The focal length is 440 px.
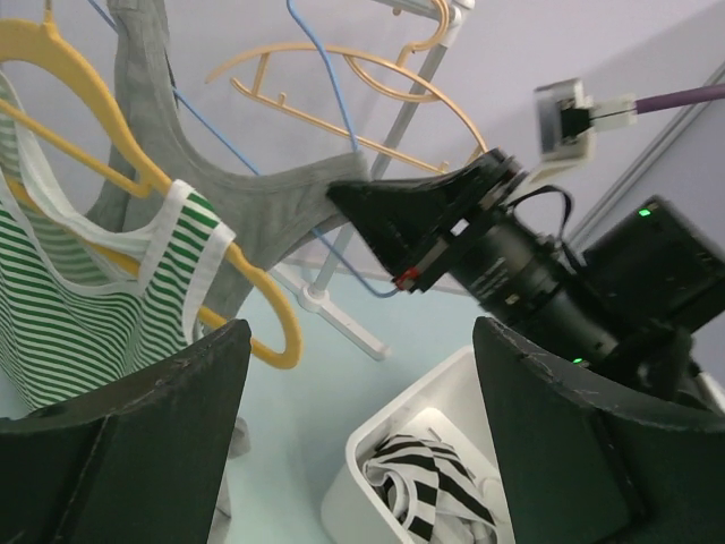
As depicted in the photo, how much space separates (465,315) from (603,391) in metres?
1.020

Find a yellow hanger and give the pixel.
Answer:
[95, 95]

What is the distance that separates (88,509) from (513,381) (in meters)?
0.091

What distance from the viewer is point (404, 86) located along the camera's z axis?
755 millimetres

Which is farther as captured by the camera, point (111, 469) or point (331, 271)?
point (331, 271)

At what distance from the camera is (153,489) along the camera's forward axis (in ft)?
0.274

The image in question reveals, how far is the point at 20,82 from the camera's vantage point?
630mm

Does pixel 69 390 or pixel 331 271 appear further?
pixel 331 271

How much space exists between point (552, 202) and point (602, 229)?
159 mm

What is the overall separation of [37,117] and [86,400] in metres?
0.781

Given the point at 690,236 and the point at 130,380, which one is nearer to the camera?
the point at 130,380

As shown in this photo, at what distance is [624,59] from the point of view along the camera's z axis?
81.7 cm

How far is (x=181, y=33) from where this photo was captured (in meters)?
0.628

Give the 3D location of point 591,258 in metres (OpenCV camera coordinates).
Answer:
(0.130, -0.009, 0.253)

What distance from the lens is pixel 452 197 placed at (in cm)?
26.7

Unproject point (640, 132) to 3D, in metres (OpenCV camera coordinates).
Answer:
(0.597, -0.312, 0.954)

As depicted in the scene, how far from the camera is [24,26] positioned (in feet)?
0.785

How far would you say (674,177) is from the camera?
0.954m
